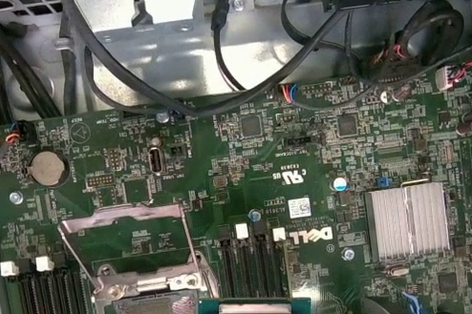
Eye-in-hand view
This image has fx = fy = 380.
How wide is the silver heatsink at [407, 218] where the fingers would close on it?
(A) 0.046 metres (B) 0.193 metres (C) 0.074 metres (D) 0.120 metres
A
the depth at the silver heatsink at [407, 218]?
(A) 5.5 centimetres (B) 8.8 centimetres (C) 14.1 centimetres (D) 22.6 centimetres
D
